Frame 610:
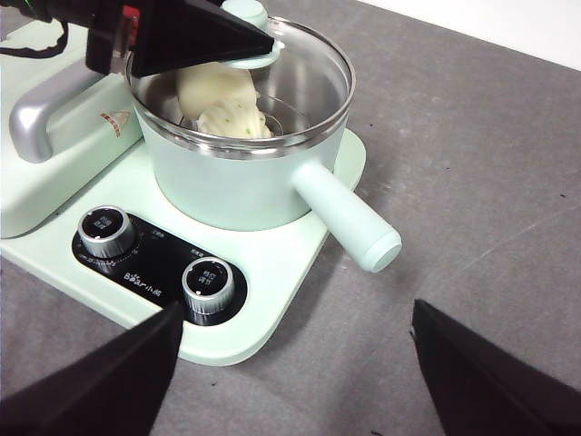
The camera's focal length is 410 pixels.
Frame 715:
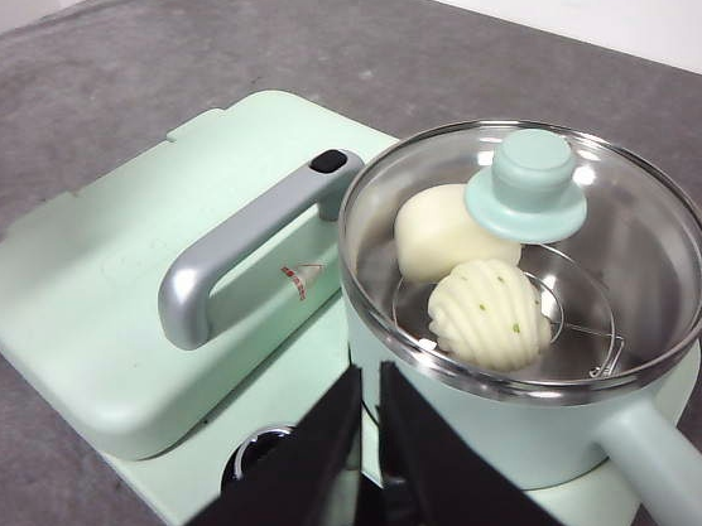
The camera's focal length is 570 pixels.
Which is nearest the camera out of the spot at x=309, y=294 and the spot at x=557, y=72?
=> The spot at x=309, y=294, I think.
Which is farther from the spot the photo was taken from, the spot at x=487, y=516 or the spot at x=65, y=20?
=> That's the spot at x=65, y=20.
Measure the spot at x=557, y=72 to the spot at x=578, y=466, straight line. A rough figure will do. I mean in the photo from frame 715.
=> Roughly 47cm.
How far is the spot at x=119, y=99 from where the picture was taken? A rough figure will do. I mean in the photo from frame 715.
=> About 59cm from the camera.
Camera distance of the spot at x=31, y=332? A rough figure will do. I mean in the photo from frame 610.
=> Roughly 30cm.
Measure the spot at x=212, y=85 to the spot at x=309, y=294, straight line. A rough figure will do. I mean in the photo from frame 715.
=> The distance is about 38cm.
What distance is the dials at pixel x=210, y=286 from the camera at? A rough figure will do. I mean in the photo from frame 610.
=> Roughly 26cm from the viewpoint.
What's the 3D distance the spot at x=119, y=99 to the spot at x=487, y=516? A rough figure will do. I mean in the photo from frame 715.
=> It's about 62cm.
